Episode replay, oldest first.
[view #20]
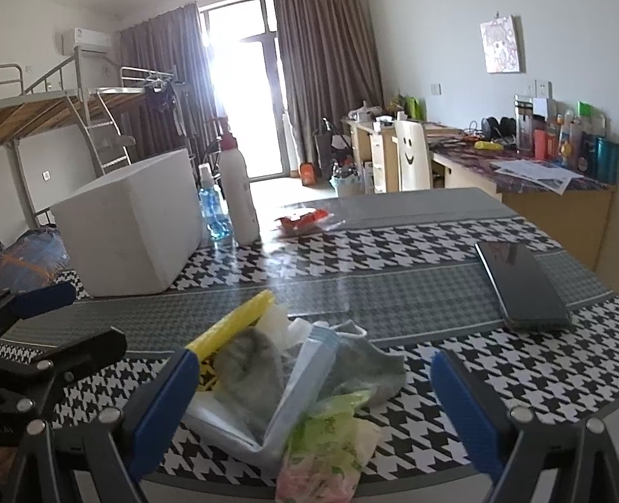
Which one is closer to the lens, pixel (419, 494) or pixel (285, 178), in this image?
Pixel (419, 494) is in front.

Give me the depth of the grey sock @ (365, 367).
Depth: 206 mm.

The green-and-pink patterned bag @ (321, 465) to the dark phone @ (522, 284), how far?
My estimate is 261 mm.

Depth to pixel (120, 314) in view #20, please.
It's 332 mm away.

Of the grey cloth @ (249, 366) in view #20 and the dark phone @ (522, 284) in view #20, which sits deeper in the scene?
The dark phone is the more distant one.

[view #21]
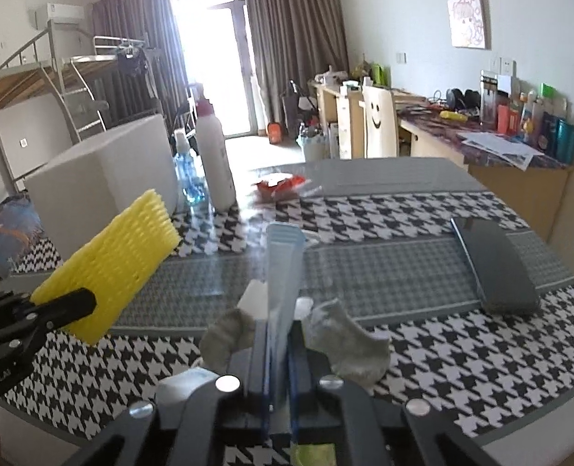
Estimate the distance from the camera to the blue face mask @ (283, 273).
It's roughly 119 mm from the lens.

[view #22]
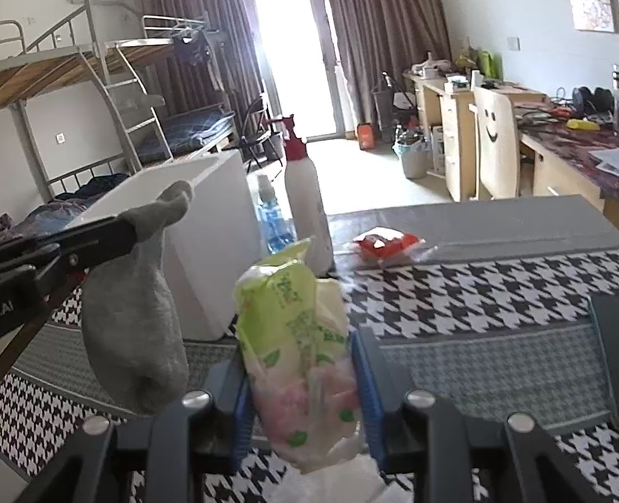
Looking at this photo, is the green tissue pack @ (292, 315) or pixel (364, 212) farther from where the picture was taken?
Pixel (364, 212) is further away.

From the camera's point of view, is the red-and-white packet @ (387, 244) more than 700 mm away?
no

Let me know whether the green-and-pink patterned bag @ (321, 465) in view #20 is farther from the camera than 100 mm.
yes

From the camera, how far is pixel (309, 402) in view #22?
It's about 92 mm away.

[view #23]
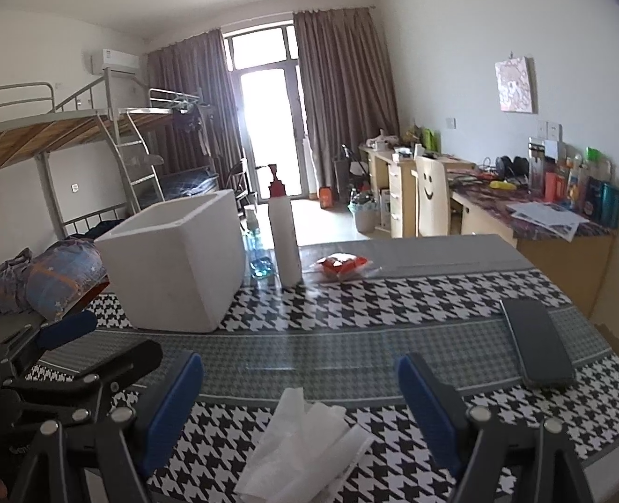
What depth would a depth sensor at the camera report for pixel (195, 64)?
3114 mm or so.

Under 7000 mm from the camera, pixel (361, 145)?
yes

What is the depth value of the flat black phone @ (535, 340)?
Somewhere near 253 mm.

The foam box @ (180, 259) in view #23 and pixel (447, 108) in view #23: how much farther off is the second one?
That's about 1610 mm.

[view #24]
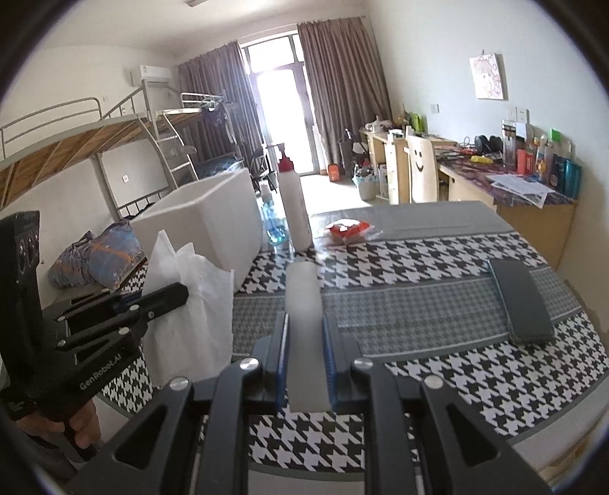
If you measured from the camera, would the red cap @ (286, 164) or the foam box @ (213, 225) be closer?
Going with the foam box.

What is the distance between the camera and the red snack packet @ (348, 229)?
Its depth is about 419 mm.

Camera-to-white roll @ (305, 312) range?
124 mm.

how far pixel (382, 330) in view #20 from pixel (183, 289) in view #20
Around 257 mm.

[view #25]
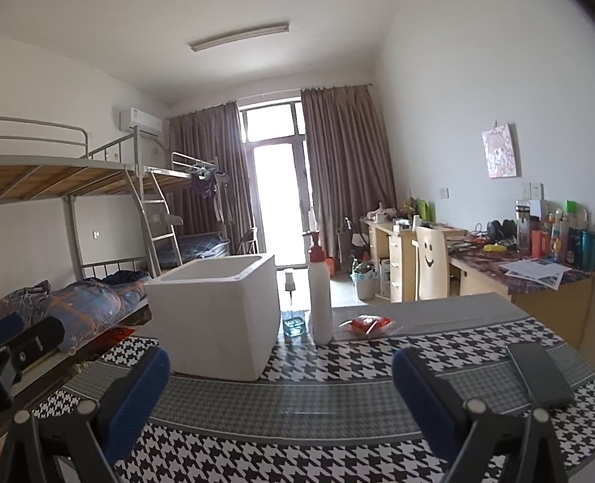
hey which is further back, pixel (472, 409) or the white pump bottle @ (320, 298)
The white pump bottle @ (320, 298) is farther.

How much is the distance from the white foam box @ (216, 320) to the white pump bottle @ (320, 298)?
About 180 mm, straight-line.

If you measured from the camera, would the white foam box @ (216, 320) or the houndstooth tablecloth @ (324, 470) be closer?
Looks like the houndstooth tablecloth.

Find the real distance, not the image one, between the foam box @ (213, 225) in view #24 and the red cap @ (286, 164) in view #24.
Around 157 mm.

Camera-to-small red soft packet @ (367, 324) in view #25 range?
Its depth is about 466 mm.

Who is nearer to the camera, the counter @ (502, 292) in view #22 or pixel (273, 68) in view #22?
Pretty sure it's the counter @ (502, 292) in view #22.

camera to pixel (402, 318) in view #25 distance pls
Looks like 517 mm.

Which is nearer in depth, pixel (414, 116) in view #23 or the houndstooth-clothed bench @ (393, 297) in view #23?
Going with the houndstooth-clothed bench @ (393, 297) in view #23.

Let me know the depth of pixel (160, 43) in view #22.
Depth: 2177 mm.

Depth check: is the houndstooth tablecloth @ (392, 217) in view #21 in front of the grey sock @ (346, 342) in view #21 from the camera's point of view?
no

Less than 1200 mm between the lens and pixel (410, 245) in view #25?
no

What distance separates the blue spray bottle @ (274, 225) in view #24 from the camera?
Around 458 mm.

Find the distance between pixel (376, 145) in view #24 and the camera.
Looks like 2276 mm.

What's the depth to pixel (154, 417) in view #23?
Maybe 65 mm.

